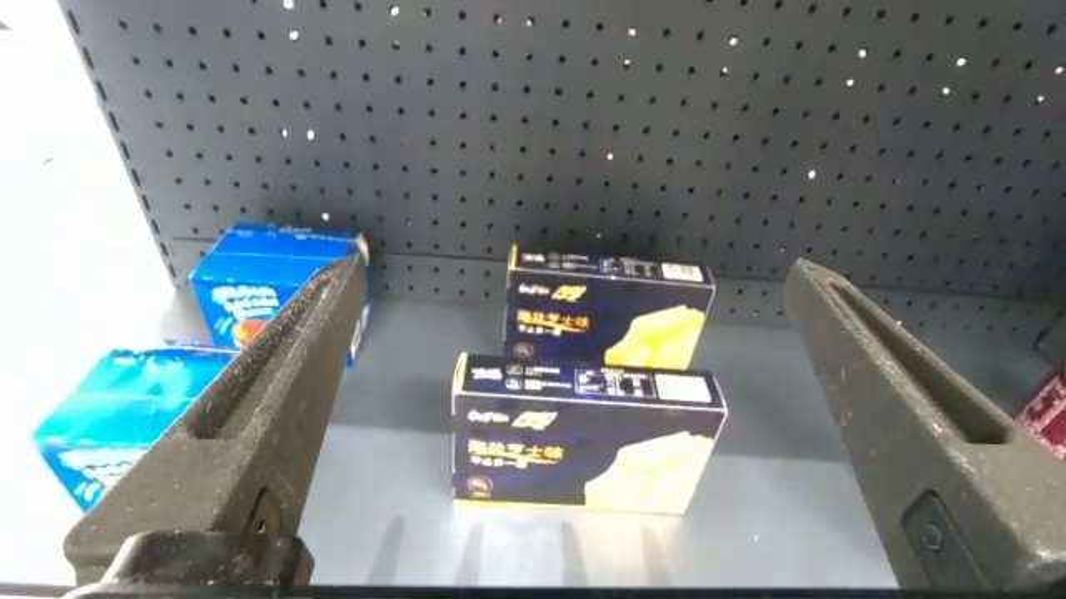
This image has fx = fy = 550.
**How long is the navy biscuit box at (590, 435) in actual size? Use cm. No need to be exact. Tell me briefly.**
The object referred to as the navy biscuit box at (590, 435) is roughly 18 cm long.

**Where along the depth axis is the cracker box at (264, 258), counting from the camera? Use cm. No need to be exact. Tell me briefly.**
Looking through the camera, the cracker box at (264, 258) is about 44 cm away.

